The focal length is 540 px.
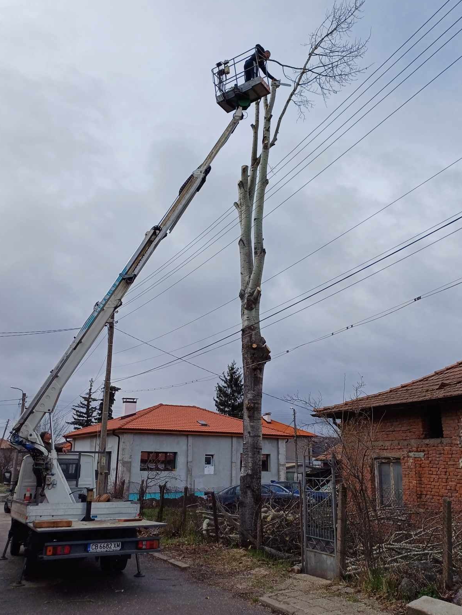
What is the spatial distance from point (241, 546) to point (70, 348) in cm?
538

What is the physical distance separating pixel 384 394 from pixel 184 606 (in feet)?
24.3

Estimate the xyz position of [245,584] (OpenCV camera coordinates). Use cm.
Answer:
(23, 439, 879)

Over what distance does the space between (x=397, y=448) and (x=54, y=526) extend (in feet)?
25.0

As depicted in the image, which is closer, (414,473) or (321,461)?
(414,473)

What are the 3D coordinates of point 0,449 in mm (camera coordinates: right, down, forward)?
(-31744, 19485, 75185)

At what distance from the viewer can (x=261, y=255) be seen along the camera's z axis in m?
12.8

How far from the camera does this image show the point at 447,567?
23.3 feet

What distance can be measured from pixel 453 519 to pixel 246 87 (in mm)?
9415

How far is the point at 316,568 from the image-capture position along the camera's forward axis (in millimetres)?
9048

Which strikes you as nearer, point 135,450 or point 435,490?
point 435,490

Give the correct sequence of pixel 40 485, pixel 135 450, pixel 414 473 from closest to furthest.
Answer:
1. pixel 40 485
2. pixel 414 473
3. pixel 135 450

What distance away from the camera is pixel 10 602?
7.61m

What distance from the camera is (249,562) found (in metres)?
10.3

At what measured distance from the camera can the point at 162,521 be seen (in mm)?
14515

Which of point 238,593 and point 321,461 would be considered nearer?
point 238,593

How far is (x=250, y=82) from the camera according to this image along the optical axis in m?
11.8

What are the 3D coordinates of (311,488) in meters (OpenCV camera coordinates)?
(1.47, 3.30, 10.05)

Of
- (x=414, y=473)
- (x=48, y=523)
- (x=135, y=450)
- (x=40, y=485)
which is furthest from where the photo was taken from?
(x=135, y=450)

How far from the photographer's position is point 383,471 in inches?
505

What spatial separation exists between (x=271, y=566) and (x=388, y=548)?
7.79 feet

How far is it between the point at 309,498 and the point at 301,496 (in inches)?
6.1

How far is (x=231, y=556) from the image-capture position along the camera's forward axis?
10840 millimetres
